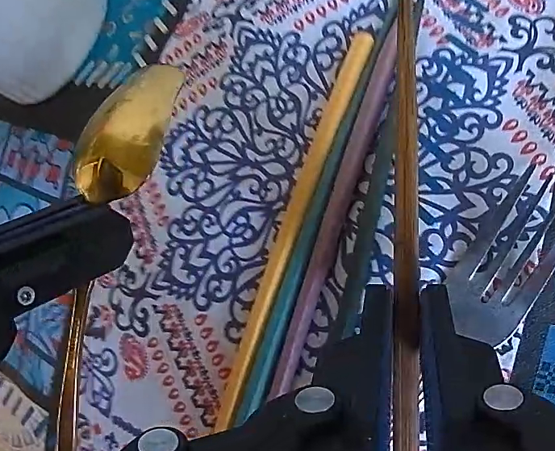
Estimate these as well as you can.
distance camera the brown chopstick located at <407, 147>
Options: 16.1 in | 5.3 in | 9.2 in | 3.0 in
5.3 in
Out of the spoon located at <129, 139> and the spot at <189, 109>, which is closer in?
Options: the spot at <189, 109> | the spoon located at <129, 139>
the spoon located at <129, 139>
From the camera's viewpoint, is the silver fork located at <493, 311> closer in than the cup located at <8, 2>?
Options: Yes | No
Yes
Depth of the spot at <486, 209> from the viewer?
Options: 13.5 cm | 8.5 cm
13.5 cm
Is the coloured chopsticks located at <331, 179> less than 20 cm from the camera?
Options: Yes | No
Yes
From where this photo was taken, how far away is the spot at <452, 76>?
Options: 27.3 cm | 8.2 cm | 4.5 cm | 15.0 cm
15.0 cm
